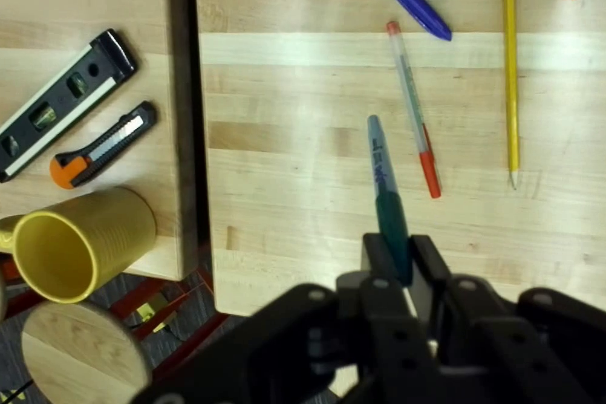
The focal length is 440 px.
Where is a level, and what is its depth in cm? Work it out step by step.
Pixel: (56, 109)
Endpoints: (43, 89), (73, 124)
Apparent size = sqrt((73 - 43)^2 + (124 - 89)^2) = 46 px
Physical size ≈ 4.3 cm
Distance = focal length * physical size / apparent size = 440 * 4.3 / 46 = 41.1 cm
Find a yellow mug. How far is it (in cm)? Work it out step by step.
Pixel: (114, 232)
Endpoints: (71, 199), (100, 287)
Apparent size = sqrt((100 - 71)^2 + (287 - 199)^2) = 93 px
Physical size ≈ 8.7 cm
Distance = focal length * physical size / apparent size = 440 * 8.7 / 93 = 41.2 cm
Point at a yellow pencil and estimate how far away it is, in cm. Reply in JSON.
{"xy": [510, 91], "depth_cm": 34.9}
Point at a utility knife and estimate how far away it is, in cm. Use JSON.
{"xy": [104, 145], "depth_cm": 44.1}
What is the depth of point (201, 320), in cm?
174.7
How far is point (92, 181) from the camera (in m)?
0.474
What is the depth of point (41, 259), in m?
0.405
